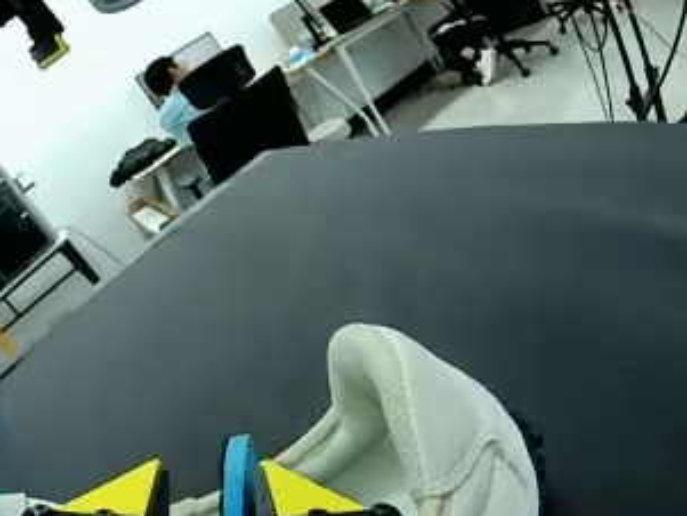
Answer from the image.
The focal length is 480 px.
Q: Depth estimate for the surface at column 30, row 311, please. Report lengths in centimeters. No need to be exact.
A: Looks like 264 centimeters.
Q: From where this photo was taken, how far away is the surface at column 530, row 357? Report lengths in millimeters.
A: The surface at column 530, row 357 sits about 235 millimeters away.
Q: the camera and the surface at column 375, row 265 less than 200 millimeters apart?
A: nope
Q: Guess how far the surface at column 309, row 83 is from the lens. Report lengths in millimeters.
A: Approximately 3282 millimeters.
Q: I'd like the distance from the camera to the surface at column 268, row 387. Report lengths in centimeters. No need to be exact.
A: That's 32 centimeters.
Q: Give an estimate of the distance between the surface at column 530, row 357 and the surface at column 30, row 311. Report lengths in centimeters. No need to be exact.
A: Just about 321 centimeters.
